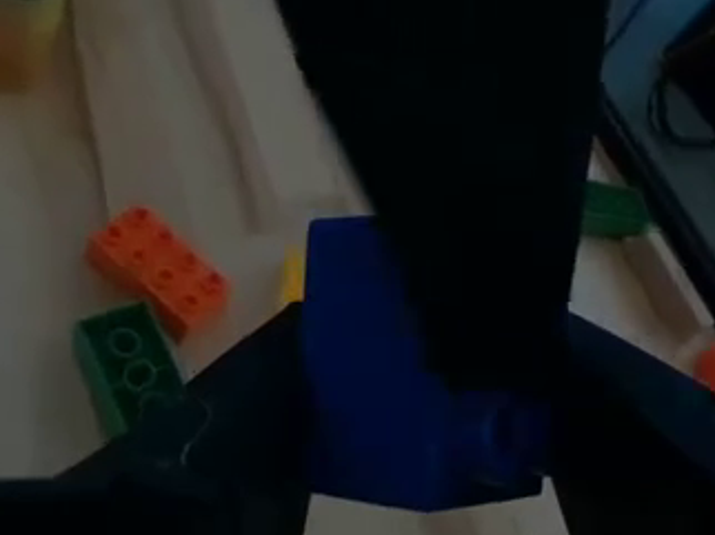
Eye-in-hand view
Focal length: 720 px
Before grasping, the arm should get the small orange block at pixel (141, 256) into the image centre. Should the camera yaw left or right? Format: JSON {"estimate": "left"}
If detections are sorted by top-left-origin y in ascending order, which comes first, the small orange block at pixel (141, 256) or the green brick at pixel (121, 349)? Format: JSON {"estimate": "the small orange block"}
